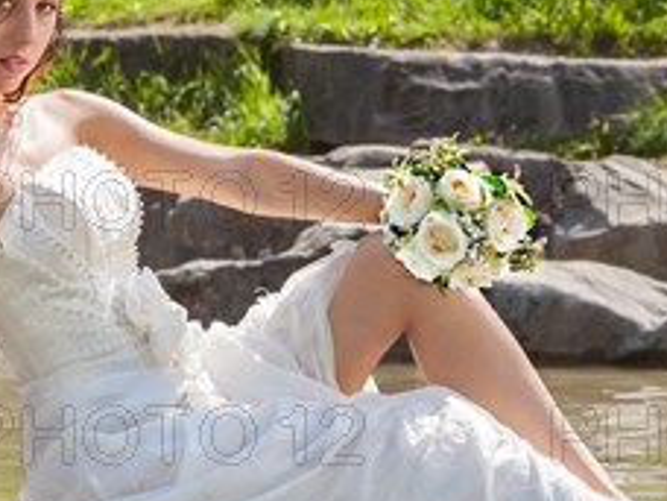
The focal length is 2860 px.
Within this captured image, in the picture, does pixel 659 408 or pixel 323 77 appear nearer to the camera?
pixel 659 408

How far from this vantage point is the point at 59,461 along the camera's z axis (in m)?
5.79

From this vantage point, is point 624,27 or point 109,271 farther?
point 624,27

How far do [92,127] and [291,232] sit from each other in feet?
22.3

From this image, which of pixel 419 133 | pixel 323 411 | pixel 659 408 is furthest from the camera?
pixel 419 133

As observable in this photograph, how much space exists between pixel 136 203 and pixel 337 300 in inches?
20.1

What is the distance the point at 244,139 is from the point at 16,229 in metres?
8.45

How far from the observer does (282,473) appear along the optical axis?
5.61 m

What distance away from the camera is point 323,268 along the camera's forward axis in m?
6.02

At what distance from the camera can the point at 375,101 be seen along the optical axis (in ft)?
46.4

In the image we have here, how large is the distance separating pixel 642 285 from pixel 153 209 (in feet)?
8.27

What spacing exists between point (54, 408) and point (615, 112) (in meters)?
8.39

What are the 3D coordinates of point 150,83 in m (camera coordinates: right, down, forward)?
(-0.95, -0.87, 14.91)

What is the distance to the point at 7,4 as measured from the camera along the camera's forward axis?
19.3 ft

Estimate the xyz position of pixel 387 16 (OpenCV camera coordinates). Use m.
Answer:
(0.28, -1.23, 15.06)

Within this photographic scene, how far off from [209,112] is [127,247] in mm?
8755

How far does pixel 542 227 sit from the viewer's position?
1291cm

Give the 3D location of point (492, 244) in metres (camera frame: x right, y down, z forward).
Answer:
(0.33, -0.01, 5.86)

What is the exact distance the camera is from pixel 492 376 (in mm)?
5881

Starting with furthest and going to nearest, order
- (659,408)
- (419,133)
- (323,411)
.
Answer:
(419,133) > (659,408) > (323,411)

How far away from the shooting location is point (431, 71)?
14.2 meters

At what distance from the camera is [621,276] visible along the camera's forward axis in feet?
40.2
